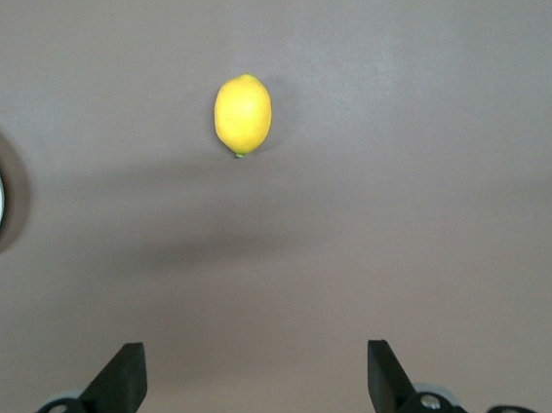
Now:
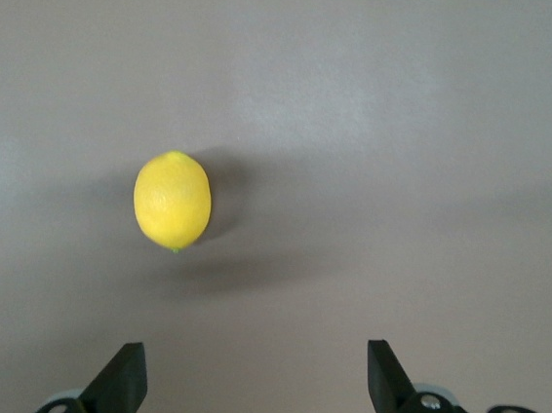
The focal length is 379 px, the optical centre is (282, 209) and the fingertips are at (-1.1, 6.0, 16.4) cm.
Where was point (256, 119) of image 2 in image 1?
[306, 55]
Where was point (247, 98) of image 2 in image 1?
[299, 37]
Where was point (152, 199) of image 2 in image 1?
[231, 108]
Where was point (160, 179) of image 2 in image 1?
[238, 93]
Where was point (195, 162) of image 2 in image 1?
[262, 85]
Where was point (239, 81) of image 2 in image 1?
[294, 22]
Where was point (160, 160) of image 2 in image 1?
[237, 79]
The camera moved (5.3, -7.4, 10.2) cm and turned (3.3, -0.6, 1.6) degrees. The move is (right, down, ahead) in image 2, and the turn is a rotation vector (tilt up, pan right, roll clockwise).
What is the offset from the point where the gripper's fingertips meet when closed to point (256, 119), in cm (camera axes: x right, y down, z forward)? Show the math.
Match in image 1: (306, 55)
Lens distortion: small
With the camera's turn undone = (306, 55) rotated by (-3.3, 0.6, -1.6) degrees = (306, 79)
Parallax in x = 306 - 256 = 50 px
Pixels from centre = 306 - 282 = 24 px
Depth = (focal length * move right - pixels from centre * move ahead) / parallax = (379 * 5.3 - 24 * 10.2) / 50 = (2008.7 - 244.8) / 50 = 1763.9 / 50 = 35.3 cm
Right of the camera = (x - centre x) * depth / focal length = (256 - 282) * 35.3 / 379 = -2.4 cm
Down from the camera = (y - centre y) * depth / focal length = (119 - 209) * 35.3 / 379 = -8.4 cm
Offset = (right, down, depth) - fingertips = (-2.4, -8.4, 35.3) - (-1.1, 6.0, 16.4) = (-1.3, -14.4, 18.9) cm
Between the fingers? no
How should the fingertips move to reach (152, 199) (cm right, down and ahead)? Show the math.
Match in image 1: (231, 108)
Lens distortion: small
With the camera's turn undone = (231, 108) rotated by (-3.3, 0.6, -1.6) degrees = (233, 133)
Parallax in x = 233 - 152 = 81 px
Pixels from centre = 233 - 282 = -49 px
Depth = (focal length * move right - pixels from centre * move ahead) / parallax = (379 * 5.3 - (-49) * 10.2) / 81 = (2008.7 - (-499.8)) / 81 = 2508.5 / 81 = 31.0 cm
Right of the camera = (x - centre x) * depth / focal length = (152 - 282) * 31.0 / 379 = -10.6 cm
Down from the camera = (y - centre y) * depth / focal length = (199 - 209) * 31.0 / 379 = -0.8 cm
Offset = (right, down, depth) - fingertips = (-10.6, -0.8, 31.0) - (-1.1, 6.0, 16.4) = (-9.5, -6.8, 14.6) cm
Between the fingers? no
